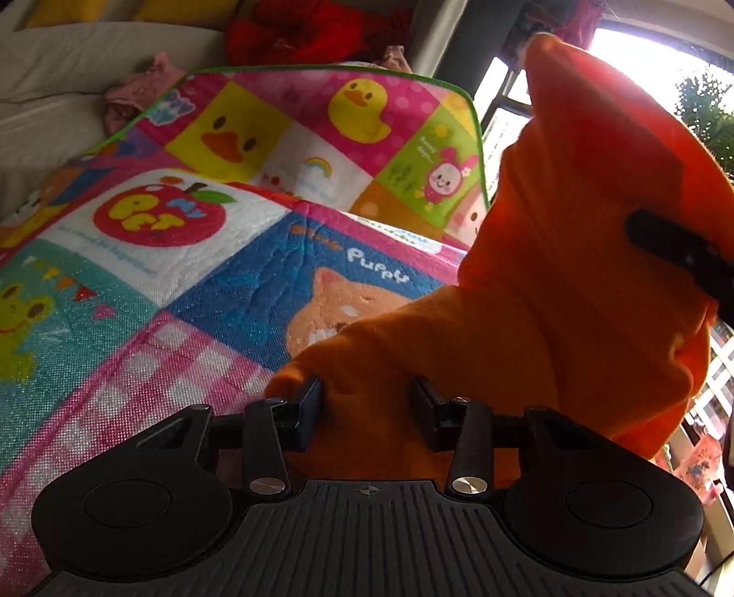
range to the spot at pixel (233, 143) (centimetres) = 57.9
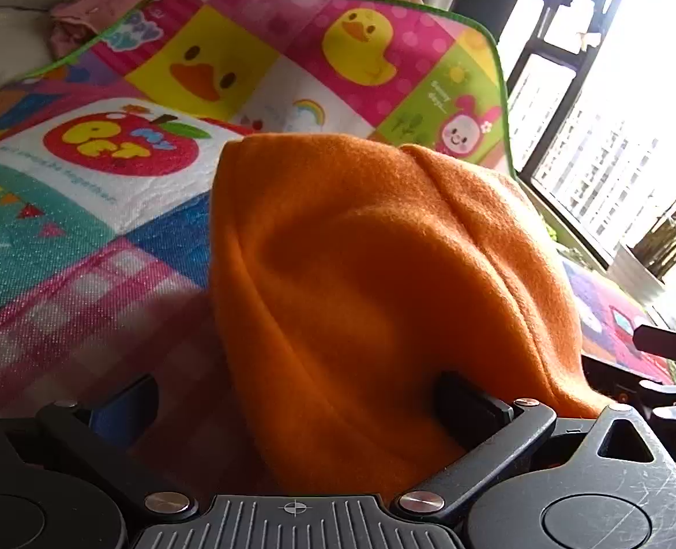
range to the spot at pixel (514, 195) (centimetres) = 17.5
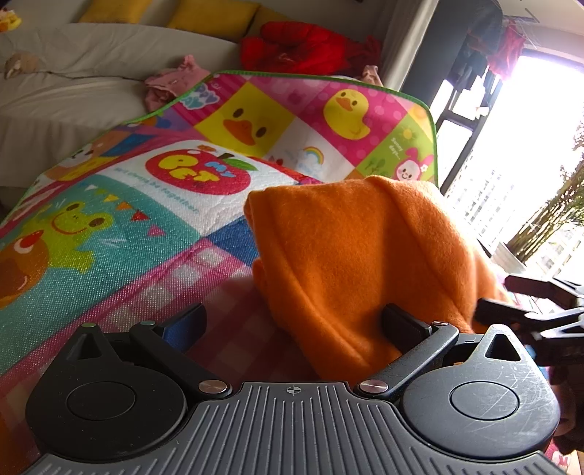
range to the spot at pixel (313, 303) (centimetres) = 12.7
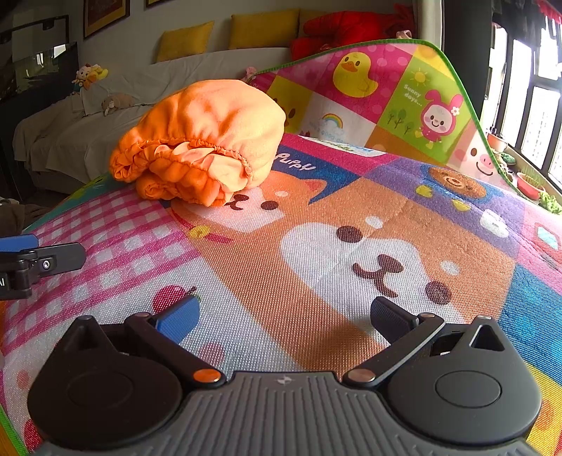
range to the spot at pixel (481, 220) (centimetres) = 21.9
